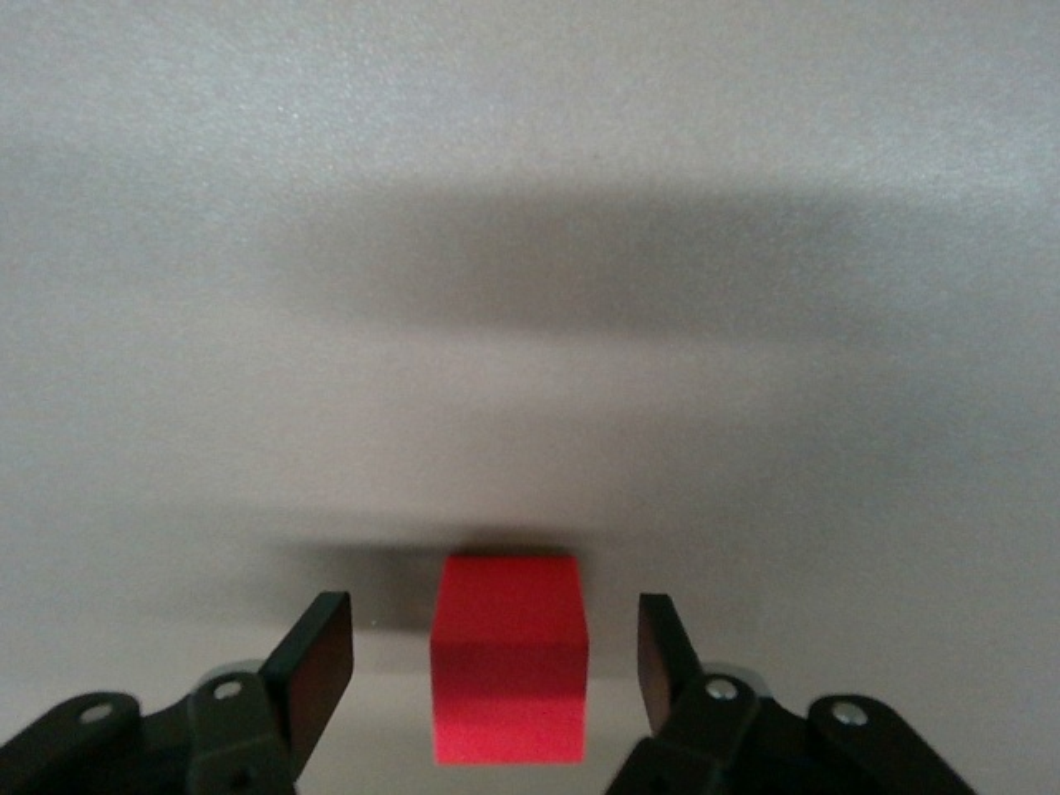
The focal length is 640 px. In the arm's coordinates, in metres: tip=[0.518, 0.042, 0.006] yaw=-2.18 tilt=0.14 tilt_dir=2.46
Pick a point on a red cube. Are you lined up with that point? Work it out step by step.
Red cube: pixel (509, 663)
Spot straight below the gripper: (494, 647)
Gap right in the picture ≈ 0.005 m
Gap up in the picture ≈ 0.013 m (measured in the arm's xy plane; from this camera angle, the point appears below the landing spot)
Picture right, in the arm's axes = (cos(yaw), sin(yaw)) = (cos(-2.18), sin(-2.18)) = (-0.572, -0.820)
Picture up, in the arm's axes = (-sin(yaw), cos(yaw)) = (0.820, -0.572)
Move = gap right * picture right + gap up * picture up = 0.005 * (-0.572, -0.820) + 0.013 * (0.820, -0.572) = (0.008, -0.012) m
New position = tip + move = (0.518, 0.042) + (0.008, -0.012) = (0.526, 0.030) m
Length of the move = sqrt(0.008^2 + (-0.012)^2) = 0.014 m
Lined up (within 0.02 m)? 0.014 < 0.02, so yes
